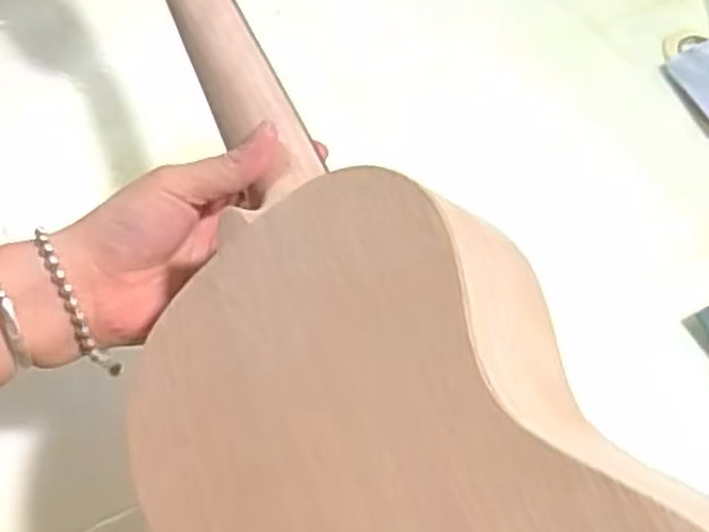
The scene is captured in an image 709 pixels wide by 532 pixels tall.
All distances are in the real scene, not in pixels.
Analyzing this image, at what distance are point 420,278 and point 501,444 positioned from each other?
0.05m

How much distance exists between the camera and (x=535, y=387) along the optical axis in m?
0.25

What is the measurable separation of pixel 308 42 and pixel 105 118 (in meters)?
0.16

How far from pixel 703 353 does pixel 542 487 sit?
328mm

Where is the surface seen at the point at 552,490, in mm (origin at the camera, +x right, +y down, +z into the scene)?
(48, 55, 215)

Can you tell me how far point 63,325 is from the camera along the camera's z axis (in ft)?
1.13

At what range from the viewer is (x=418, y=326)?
24.8 cm

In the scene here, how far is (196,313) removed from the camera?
31.3cm

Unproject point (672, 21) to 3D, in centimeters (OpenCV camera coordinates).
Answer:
(23.9, -18.4, 64.4)

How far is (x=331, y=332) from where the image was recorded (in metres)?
0.27

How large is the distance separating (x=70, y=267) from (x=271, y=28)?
32.7 cm

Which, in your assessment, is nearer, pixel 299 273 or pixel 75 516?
pixel 299 273

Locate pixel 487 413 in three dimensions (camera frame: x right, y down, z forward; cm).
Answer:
(3.5, 3.9, 23.0)

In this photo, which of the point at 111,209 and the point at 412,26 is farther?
the point at 412,26

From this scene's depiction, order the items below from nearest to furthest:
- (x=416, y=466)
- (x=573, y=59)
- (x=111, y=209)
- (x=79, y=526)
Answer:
(x=416, y=466) < (x=111, y=209) < (x=79, y=526) < (x=573, y=59)

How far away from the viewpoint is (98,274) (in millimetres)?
346

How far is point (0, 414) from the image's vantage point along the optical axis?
17.92 inches

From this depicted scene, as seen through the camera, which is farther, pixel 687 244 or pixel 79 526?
pixel 687 244

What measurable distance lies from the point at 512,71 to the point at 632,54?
92 millimetres

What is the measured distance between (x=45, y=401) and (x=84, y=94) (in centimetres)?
22.5

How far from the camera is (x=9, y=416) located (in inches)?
17.93

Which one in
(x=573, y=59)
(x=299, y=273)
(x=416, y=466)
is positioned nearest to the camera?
(x=416, y=466)

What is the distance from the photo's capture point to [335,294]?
0.884 ft
